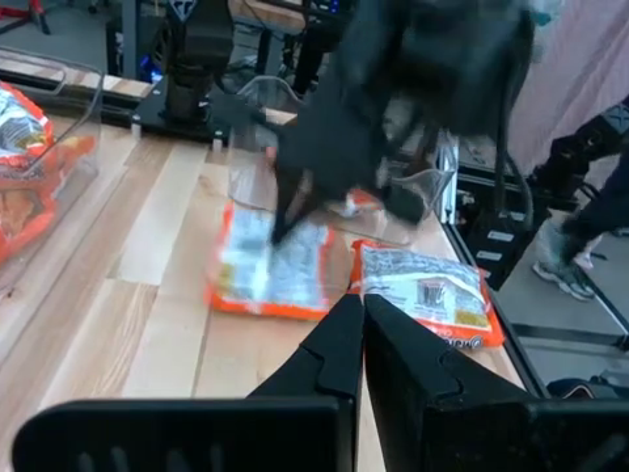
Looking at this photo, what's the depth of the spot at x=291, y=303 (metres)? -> approx. 0.373 metres
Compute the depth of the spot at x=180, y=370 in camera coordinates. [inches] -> approx. 11.9 inches
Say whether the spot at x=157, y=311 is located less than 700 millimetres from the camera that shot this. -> yep
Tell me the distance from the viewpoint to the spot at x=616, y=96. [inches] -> approx. 87.8 inches
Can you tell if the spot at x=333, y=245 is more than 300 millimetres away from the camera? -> yep
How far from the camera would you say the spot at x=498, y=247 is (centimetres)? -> approx. 73.5 centimetres
